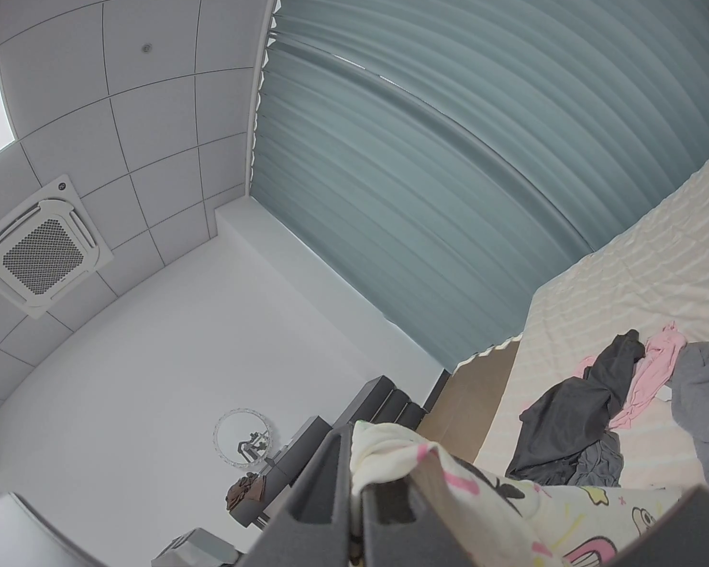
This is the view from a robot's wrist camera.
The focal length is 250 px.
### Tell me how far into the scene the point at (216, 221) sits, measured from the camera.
It's roughly 2.51 meters from the lens.

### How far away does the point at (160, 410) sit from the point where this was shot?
The depth is 1.59 meters.

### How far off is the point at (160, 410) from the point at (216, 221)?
Estimated: 2.00 meters.

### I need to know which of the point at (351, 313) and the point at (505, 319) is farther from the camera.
Probably the point at (351, 313).

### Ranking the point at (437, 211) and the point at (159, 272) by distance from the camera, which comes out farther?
Probably the point at (159, 272).

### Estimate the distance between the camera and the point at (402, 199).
1.64 meters, roughly.

